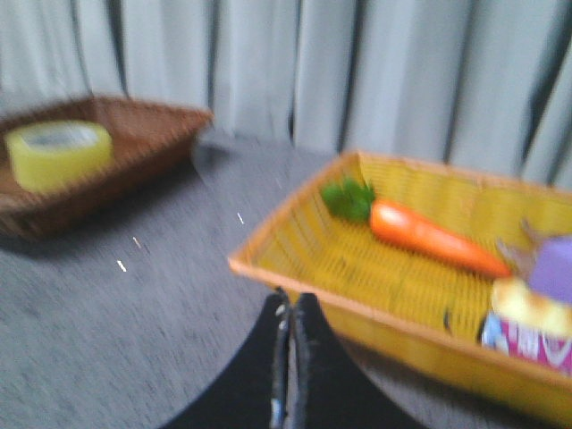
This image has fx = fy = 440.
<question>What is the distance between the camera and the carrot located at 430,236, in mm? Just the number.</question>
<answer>427</answer>
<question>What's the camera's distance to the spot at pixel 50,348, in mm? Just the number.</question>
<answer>322</answer>
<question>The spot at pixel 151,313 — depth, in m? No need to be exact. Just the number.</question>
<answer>0.36</answer>
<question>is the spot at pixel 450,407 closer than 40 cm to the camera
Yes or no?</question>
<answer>Yes</answer>
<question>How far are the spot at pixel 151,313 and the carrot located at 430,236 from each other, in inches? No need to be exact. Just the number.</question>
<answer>10</answer>
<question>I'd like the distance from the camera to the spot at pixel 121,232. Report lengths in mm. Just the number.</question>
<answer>461</answer>
